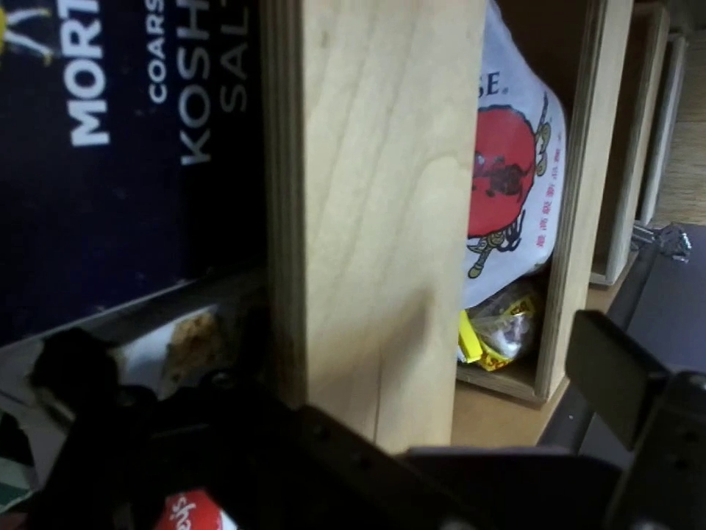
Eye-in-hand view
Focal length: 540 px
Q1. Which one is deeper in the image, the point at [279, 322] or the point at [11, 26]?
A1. the point at [279, 322]

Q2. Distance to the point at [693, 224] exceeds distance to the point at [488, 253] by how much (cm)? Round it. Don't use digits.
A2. eighty-three centimetres

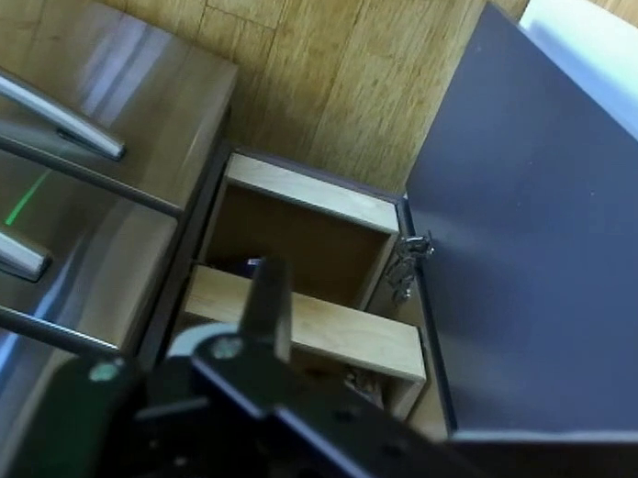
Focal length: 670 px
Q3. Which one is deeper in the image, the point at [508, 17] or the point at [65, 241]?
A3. the point at [508, 17]

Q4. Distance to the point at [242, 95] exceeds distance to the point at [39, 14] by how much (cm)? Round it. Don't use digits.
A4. twenty-five centimetres

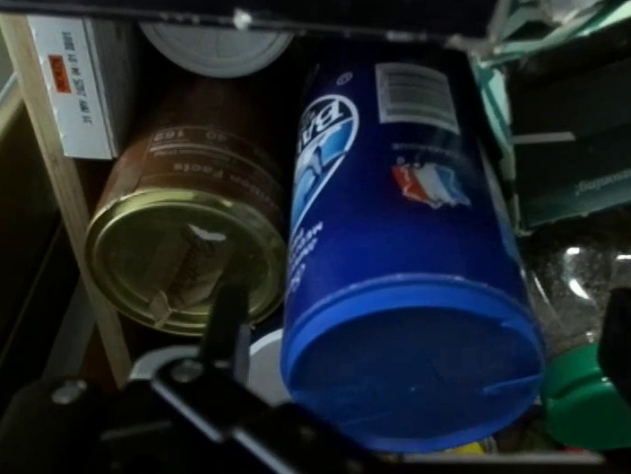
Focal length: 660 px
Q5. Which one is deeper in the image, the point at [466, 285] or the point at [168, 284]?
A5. the point at [168, 284]

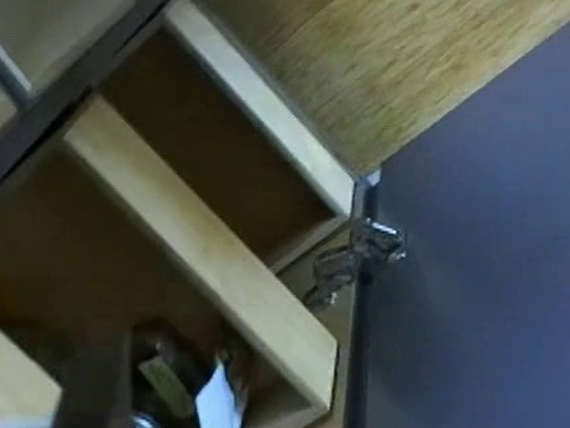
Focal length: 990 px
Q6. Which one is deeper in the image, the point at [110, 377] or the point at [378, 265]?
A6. the point at [378, 265]

